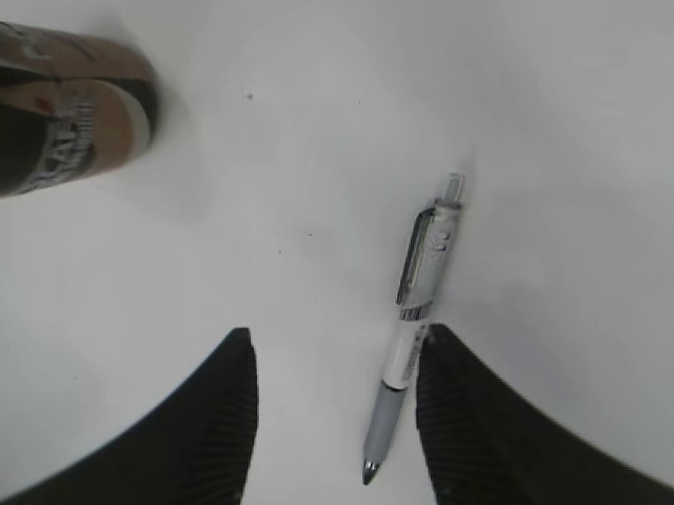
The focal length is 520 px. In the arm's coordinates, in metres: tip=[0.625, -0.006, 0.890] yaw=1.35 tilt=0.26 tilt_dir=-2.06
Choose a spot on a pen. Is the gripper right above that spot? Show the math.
Pen: pixel (434, 231)
Where the gripper would land: (391, 211)
Gap right in the picture ≈ 0.018 m
Gap up in the picture ≈ -0.006 m
Picture right, in the arm's axes = (cos(yaw), sin(yaw)) = (cos(1.35), sin(1.35)) = (0.219, 0.976)
Picture up, in the arm's axes = (-sin(yaw), cos(yaw)) = (-0.976, 0.219)
Move = gap right * picture right + gap up * picture up = 0.018 * (0.219, 0.976) + (-0.006) * (-0.976, 0.219) = (0.010, 0.016) m
Target = tip + move = (0.625, -0.006) + (0.010, 0.016) = (0.635, 0.010) m
Length of the move = sqrt(0.010^2 + 0.016^2) = 0.019 m
Lined up (within 0.02 m)? 0.019 < 0.02, so yes
